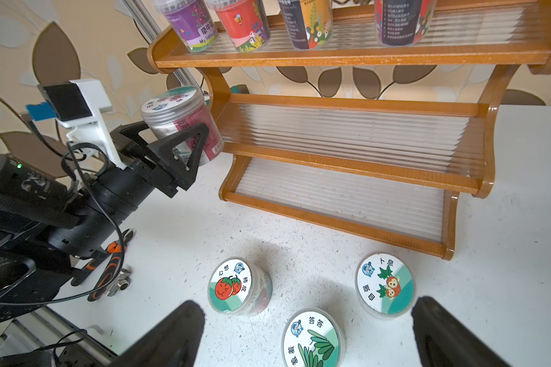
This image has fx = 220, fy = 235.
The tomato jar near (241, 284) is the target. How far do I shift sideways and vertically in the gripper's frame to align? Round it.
10 cm left; 20 cm down.
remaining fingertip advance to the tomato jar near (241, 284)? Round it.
Approx. 19 cm.
